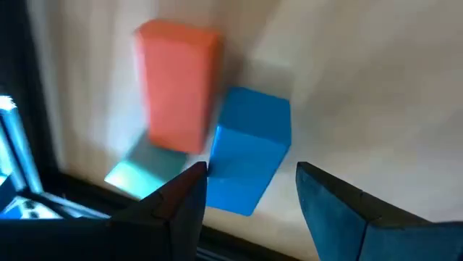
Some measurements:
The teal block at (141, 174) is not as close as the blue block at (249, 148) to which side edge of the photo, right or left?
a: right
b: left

a: right

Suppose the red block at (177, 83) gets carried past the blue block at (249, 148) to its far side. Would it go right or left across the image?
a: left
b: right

b: right

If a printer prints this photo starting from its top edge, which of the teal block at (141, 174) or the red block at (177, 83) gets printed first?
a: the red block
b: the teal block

a: the red block

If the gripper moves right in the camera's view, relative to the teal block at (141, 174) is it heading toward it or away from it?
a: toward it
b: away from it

b: away from it

